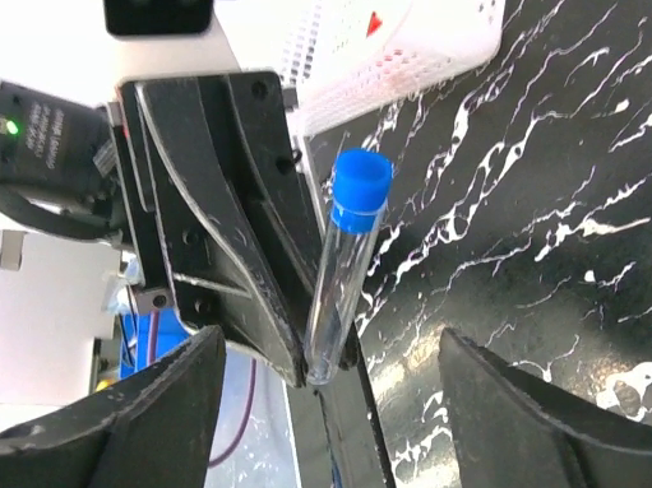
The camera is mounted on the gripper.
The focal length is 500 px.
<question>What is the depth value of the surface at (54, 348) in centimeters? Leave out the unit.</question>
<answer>218.6</answer>
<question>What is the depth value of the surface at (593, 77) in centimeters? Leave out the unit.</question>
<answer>27.9</answer>
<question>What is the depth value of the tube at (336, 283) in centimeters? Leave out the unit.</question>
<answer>12.9</answer>
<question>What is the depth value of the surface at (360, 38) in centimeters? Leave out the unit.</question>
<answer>52.3</answer>
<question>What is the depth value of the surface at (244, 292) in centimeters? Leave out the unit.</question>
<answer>17.4</answer>
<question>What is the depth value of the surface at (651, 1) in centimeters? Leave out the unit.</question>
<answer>25.8</answer>
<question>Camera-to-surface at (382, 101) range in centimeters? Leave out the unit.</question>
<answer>44.0</answer>
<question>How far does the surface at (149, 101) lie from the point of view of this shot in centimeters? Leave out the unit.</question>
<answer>18.1</answer>
